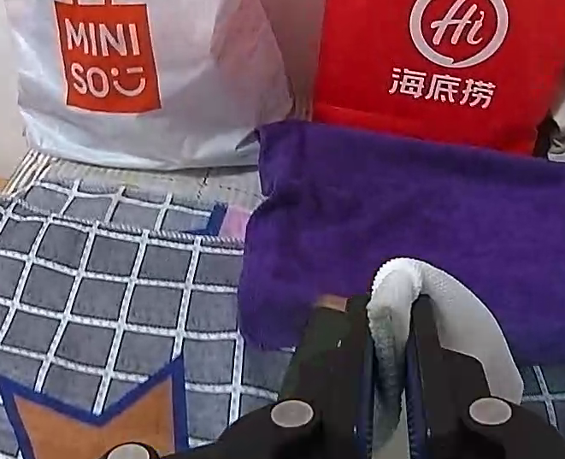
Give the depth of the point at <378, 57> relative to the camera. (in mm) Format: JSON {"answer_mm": 434}
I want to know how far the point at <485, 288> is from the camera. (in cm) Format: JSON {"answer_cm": 39.2}
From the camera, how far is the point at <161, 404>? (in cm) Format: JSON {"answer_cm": 31.2}
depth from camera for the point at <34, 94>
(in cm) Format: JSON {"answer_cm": 41.0}
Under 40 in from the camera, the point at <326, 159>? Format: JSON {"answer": true}
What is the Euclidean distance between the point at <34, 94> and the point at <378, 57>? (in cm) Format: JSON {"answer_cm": 30.4}
